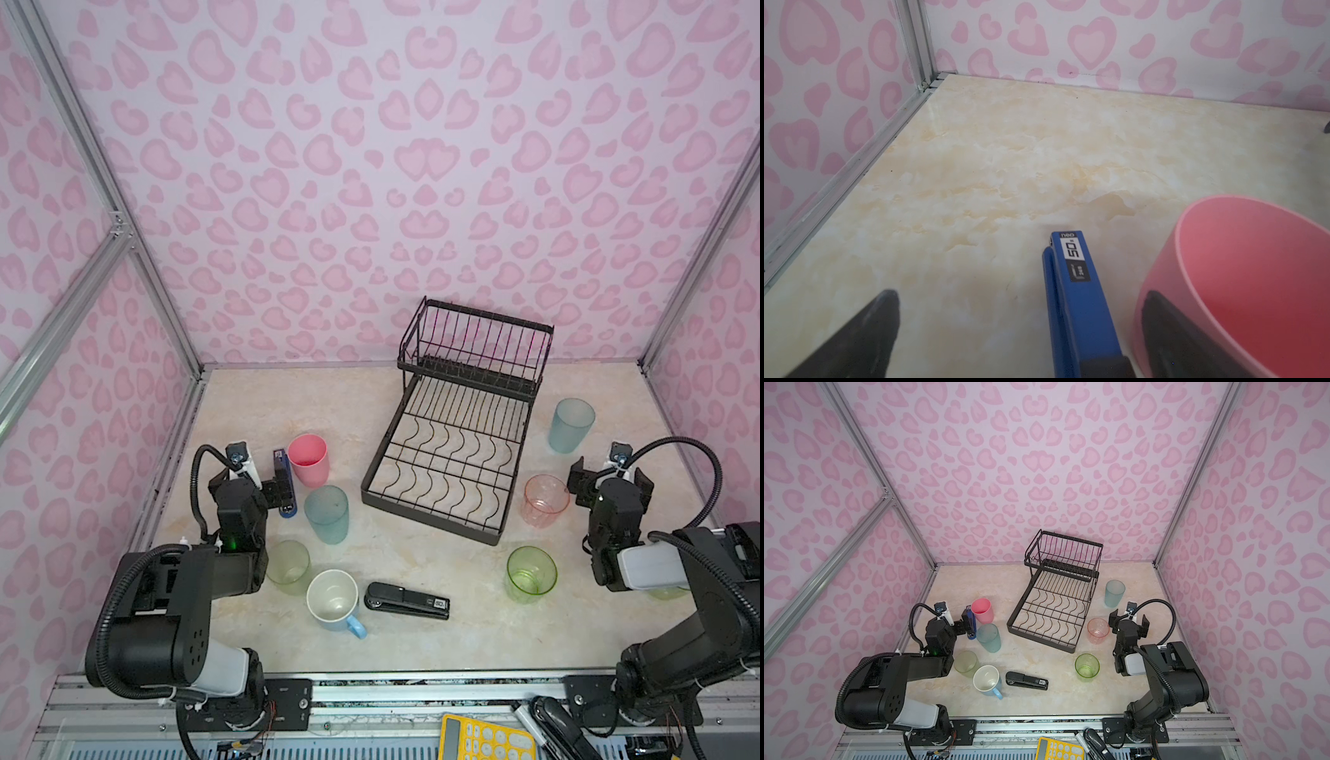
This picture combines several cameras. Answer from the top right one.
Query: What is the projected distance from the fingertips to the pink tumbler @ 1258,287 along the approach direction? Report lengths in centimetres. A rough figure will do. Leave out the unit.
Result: 4
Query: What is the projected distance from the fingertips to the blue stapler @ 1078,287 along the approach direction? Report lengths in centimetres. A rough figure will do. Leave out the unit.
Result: 5
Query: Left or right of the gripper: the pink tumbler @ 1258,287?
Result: right
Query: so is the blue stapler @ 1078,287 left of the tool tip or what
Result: No.
